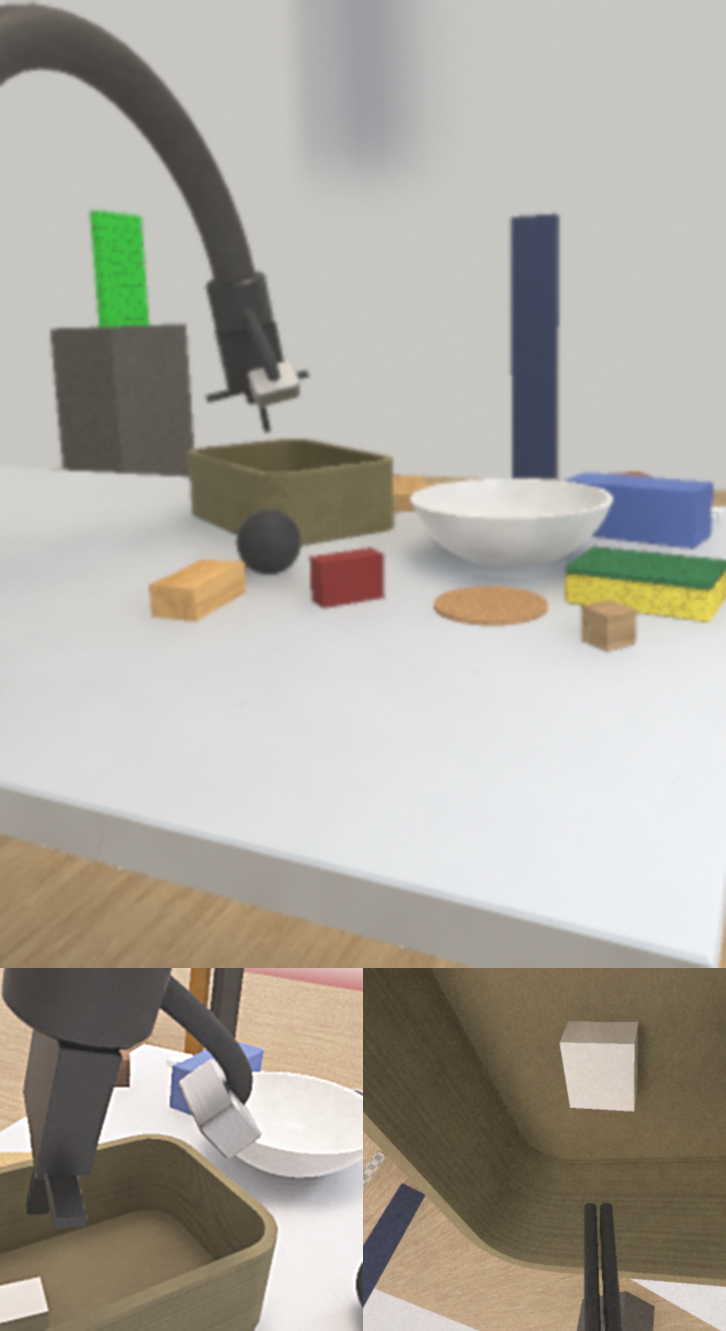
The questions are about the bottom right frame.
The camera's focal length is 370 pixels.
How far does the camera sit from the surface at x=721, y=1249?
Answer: ~16.8 cm
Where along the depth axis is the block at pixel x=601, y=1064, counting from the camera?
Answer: ~15.5 cm
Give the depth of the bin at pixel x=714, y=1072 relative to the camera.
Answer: ~16.1 cm
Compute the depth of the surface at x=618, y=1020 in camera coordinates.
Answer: ~15.5 cm
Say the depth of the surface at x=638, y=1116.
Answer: ~19.4 cm
